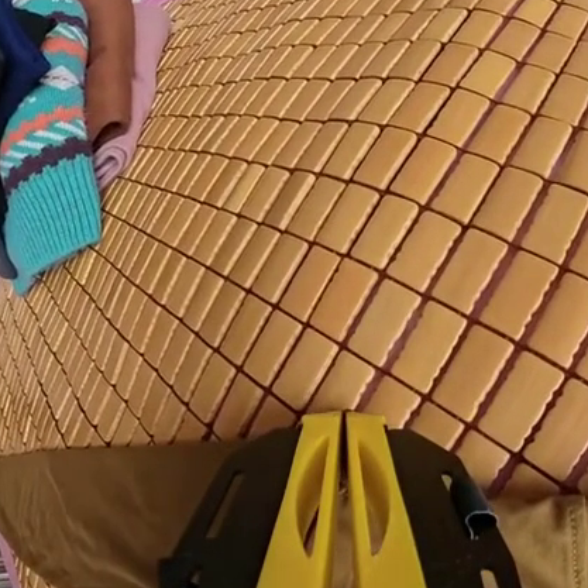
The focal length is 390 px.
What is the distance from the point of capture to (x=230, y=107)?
0.389 m

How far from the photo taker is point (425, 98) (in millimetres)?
252

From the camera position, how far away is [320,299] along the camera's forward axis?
0.789ft

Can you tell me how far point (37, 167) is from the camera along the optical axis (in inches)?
16.25

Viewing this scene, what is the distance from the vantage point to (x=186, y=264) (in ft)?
1.082

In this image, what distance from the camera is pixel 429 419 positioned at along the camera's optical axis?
0.181 metres

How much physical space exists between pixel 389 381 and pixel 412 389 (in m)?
0.013

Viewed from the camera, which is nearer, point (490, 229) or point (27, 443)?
point (490, 229)

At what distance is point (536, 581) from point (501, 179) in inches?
8.26

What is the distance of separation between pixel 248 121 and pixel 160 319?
7.56 inches

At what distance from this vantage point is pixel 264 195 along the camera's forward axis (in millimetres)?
304

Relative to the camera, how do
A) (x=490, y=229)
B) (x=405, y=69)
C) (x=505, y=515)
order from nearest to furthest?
1. (x=505, y=515)
2. (x=490, y=229)
3. (x=405, y=69)

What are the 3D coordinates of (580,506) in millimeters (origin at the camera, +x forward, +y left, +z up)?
(123, -125, -84)

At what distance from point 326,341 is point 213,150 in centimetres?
24.1

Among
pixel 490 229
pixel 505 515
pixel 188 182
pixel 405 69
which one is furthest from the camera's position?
pixel 188 182

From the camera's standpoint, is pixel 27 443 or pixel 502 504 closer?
pixel 502 504

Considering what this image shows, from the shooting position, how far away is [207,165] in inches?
14.39

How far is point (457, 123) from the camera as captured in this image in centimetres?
23.4

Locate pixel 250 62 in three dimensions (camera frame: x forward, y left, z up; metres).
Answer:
(0.412, 0.052, 0.257)

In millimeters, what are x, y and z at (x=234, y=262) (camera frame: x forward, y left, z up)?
(297, 44, 24)

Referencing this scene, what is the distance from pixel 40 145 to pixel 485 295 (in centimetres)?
47.7

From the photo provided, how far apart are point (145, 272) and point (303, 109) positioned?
198mm

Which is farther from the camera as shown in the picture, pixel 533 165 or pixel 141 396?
pixel 141 396
